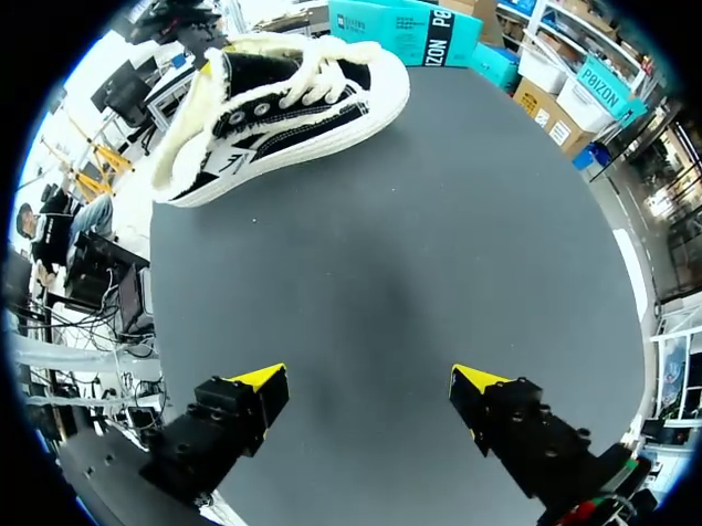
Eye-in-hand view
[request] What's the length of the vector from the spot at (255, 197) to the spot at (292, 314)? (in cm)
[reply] 13.8
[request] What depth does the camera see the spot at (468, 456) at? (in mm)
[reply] 141
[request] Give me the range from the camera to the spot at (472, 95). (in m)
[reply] 0.301
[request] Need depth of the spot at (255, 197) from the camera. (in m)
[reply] 0.238
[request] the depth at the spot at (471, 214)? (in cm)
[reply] 21.8
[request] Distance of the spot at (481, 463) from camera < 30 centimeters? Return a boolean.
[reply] True
